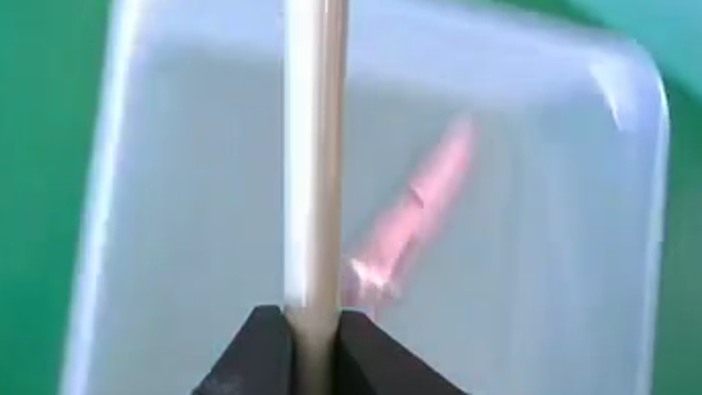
Q1. Quick one: the surface at (353, 342) nearer the lens than the surface at (240, 84)? Write 1 for yes and 0 for no.
A1. 1

Q2. what is distance of the surface at (486, 281) to the camera
(Unit: millimetres)
A2. 284

Q3. Of the surface at (596, 33) and the surface at (262, 109), which lies nearer to the camera?
A3. surface at (262, 109)

